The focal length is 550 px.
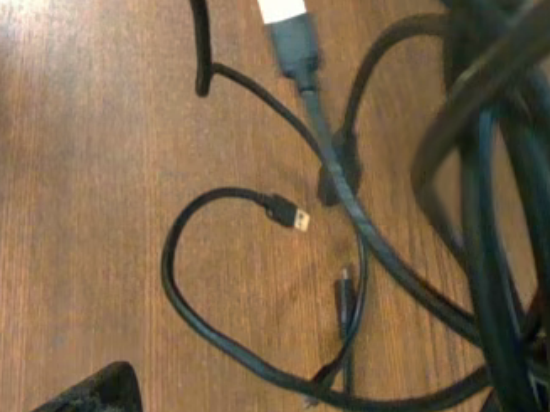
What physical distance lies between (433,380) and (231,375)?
0.134 m

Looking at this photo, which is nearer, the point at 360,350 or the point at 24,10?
the point at 360,350

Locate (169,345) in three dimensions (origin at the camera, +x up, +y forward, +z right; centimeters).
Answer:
(-8.3, 33.8, -6.1)

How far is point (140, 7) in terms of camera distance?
412mm

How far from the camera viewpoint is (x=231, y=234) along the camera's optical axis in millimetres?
367

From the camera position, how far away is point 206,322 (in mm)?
346

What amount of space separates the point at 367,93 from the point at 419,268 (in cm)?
14.3

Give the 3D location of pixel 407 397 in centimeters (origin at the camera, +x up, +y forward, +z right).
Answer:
(-12.6, 35.0, 8.8)

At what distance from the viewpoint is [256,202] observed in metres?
0.378

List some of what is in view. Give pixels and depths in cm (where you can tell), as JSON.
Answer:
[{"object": "small plug", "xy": [288, 214], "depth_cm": 37.8}, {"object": "white-tipped plug", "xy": [285, 14]}]

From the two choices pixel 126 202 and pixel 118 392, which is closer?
pixel 118 392

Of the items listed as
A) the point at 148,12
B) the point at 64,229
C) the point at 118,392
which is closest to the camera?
the point at 118,392

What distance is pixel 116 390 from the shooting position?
98 mm

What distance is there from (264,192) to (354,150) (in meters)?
0.076

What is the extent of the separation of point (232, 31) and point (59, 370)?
25.7cm

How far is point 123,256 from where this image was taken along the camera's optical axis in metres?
0.352

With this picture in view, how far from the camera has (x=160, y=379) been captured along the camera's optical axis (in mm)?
332

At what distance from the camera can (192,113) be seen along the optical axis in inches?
15.39
